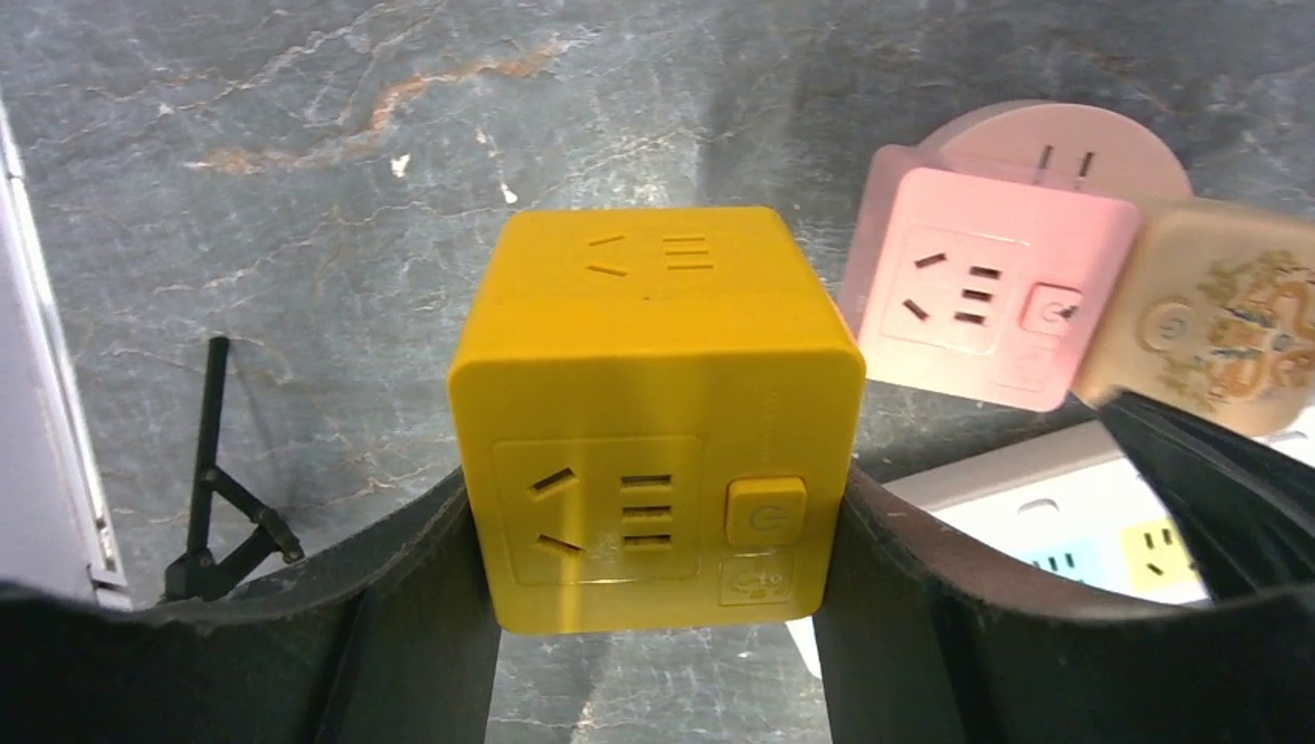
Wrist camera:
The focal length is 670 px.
[request] Would a student be correct in claiming the camera is closer to the yellow cube plug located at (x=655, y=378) than to the pink block located at (x=988, y=251)?
A: no B: yes
[reply] B: yes
[request] Counting pixel columns from the left edge, does the yellow cube plug sit in a lower-numbered column than the pink block located at (x=988, y=251)?
A: yes B: no
[reply] A: yes
[request] After a quarter turn clockwise of the image, which of the pink block located at (x=988, y=251) or the yellow cube plug lies closer to the right edge?
A: the pink block B: the yellow cube plug
[reply] A: the pink block
[request] If crop_x is updated from the pink block located at (x=988, y=251)'s center x to the yellow cube plug's center x, does the crop move toward the right or left?
A: right B: left
[reply] B: left
[request] If the camera focused exactly on the pink block located at (x=988, y=251), would the yellow cube plug be blurred because it lies in front of the focus or behind the focus?
A: in front of the focus B: behind the focus
[reply] A: in front of the focus
